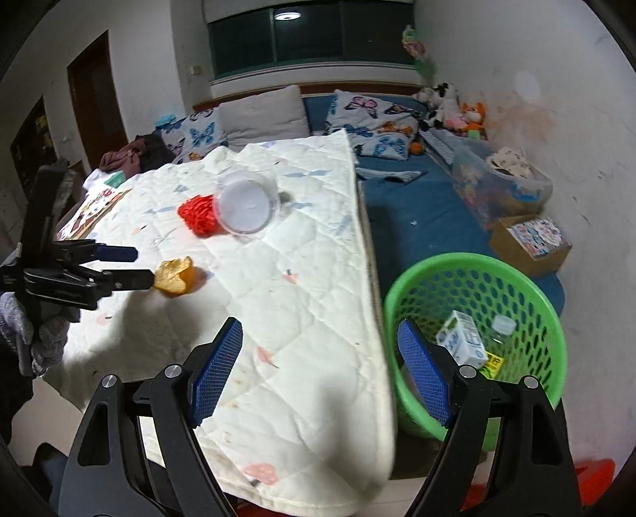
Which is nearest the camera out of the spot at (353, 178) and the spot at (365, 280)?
the spot at (365, 280)
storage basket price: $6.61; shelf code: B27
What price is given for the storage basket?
$6.61
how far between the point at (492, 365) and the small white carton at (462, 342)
roughly 7.3 centimeters
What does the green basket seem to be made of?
It seems to be made of plastic.
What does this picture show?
It shows a gripper in a room, facing a pale quilted surface with a few small items on it, beside a green basket and a blue-covered seat or bed.
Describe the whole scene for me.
A black two-fingered gripper with blue ridged pads reaches toward a table or bed covered by a pale quilted cloth, which holds a red bundle, a clear container with a whitish lid and a crumpled golden-brown item. To the right are a blue-covered seat or bed with toys and boxes, and a green basket with a few packages inside. Patterned cushions sit under a dark window at the back, and another gripper held by a gloved hand is at the left.
